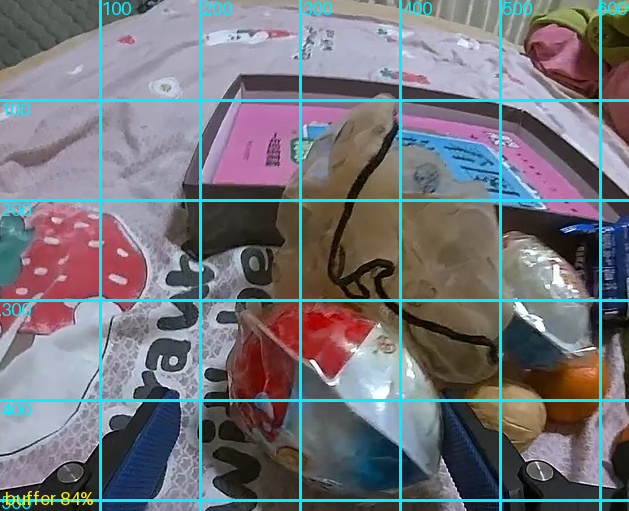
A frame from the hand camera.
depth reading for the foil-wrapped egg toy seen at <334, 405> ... 8.3 centimeters.
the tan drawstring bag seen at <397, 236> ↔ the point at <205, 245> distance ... 10.4 centimeters.
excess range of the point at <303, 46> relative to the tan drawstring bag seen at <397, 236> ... 43.5 centimeters.
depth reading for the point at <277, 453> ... 9.0 centimeters.
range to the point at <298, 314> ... 10.0 centimeters.
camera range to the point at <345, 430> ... 8.3 centimeters.
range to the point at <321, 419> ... 8.4 centimeters.
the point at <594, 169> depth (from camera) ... 26.5 centimeters.
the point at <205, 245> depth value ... 17.9 centimeters.
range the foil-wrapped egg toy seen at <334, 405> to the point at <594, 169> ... 31.9 centimeters.
